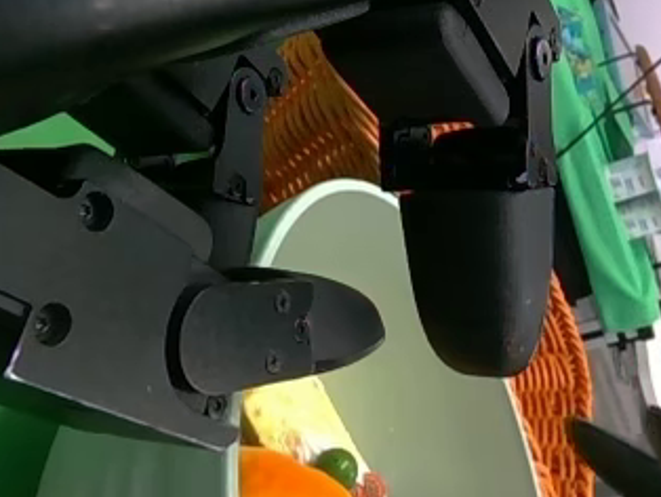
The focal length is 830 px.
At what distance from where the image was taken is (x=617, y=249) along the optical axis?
100.4 cm

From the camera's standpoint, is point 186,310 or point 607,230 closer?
point 186,310

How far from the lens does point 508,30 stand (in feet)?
0.39

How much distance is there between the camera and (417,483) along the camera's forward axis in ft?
1.06

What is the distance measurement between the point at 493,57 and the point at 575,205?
0.92m

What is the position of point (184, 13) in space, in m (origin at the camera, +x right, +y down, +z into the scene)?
(-0.011, -0.019, 0.066)

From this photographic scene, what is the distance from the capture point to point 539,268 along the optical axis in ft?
0.45

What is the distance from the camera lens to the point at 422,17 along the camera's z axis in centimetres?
10.8

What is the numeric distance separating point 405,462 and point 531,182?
0.722 ft

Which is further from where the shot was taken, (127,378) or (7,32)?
(127,378)

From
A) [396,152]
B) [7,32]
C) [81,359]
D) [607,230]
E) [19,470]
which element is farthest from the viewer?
[607,230]

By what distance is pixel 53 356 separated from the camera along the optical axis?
0.291 ft

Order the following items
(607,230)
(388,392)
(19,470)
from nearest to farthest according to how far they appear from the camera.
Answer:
(19,470)
(388,392)
(607,230)

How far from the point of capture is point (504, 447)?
0.32 metres

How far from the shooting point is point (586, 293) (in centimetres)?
104.8

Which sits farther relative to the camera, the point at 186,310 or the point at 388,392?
the point at 388,392

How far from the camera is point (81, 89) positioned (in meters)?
0.07

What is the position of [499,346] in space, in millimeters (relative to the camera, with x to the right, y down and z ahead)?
(28, 16, 135)

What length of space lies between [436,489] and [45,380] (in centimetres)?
25.5

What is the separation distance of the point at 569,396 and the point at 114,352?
43.9 centimetres

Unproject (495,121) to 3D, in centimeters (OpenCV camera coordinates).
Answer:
(2.5, -1.9, 12.3)
